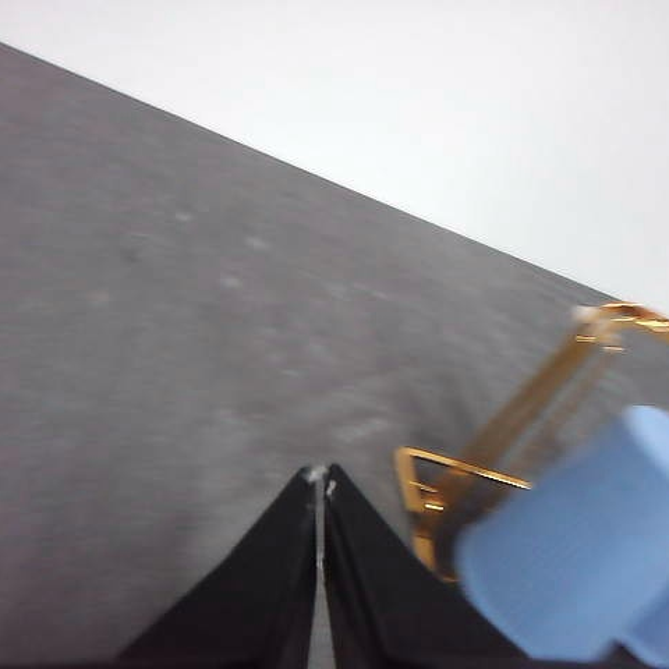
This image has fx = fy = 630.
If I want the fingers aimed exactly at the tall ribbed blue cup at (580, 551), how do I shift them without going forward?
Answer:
The move is 10.9 cm to the right and 10.9 cm down.
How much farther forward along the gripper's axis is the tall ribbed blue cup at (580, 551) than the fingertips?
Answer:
About 11.5 cm along the axis.
